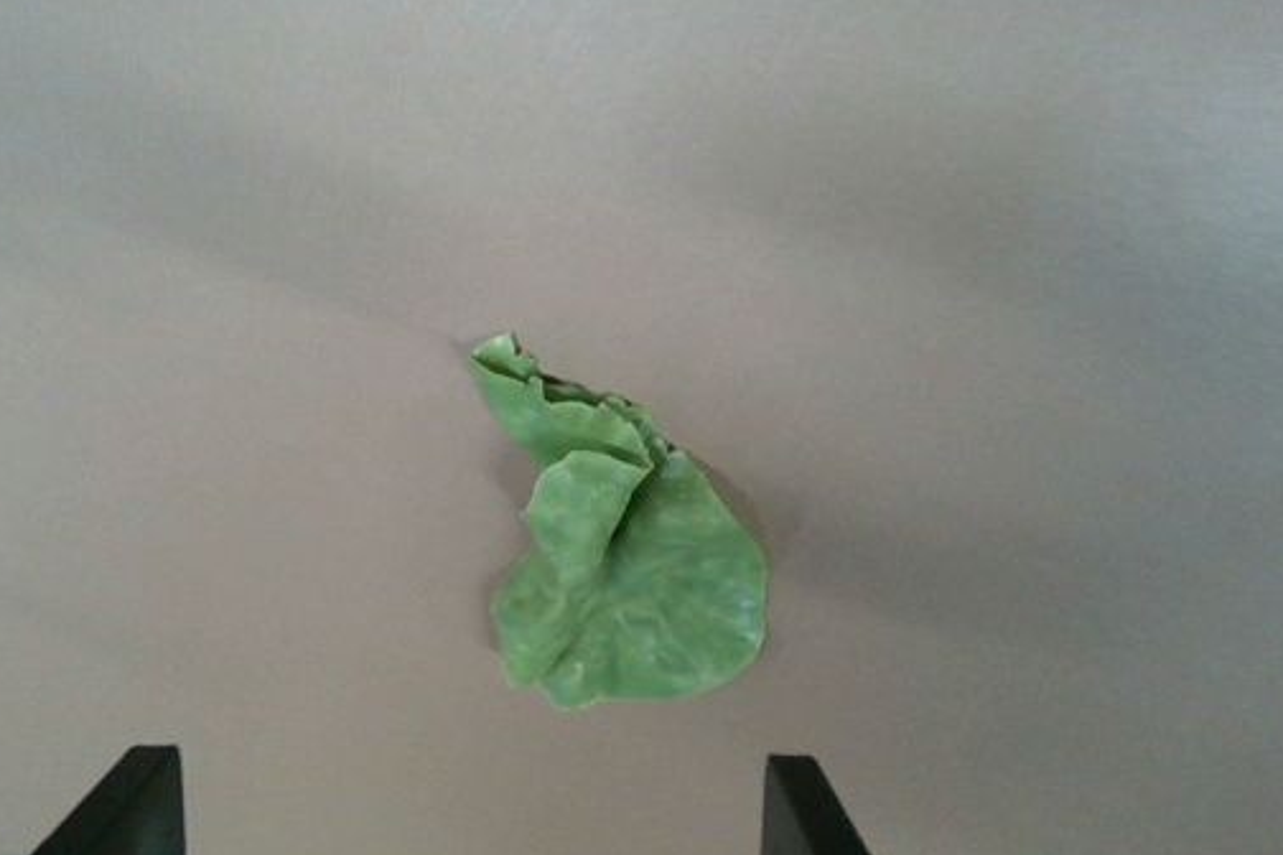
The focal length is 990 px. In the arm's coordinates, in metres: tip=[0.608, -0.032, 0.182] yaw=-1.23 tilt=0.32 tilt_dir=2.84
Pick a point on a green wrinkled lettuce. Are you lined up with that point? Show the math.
Green wrinkled lettuce: pixel (635, 599)
Going straight down, the gripper lands at: (609, 440)
Offset right in the image ≈ 0.009 m
Offset up in the image ≈ -0.062 m
Image right, in the arm's axes = (cos(yaw), sin(yaw)) = (cos(-1.23), sin(-1.23)) = (0.334, -0.942)
Image up, in the arm's axes = (-sin(yaw), cos(yaw)) = (0.942, 0.334)
Move = offset right × image right + offset up × image up = 0.009 × (0.334, -0.942) + (-0.062) × (0.942, 0.334) = (-0.055, -0.029) m
New position = tip + move = (0.608, -0.032) + (-0.055, -0.029) = (0.553, -0.061) m
Distance to move = √((-0.055)² + (-0.029)²) = 0.062 m
Lined up (within 0.02 m)? 0.062 ≥ 0.02, so no
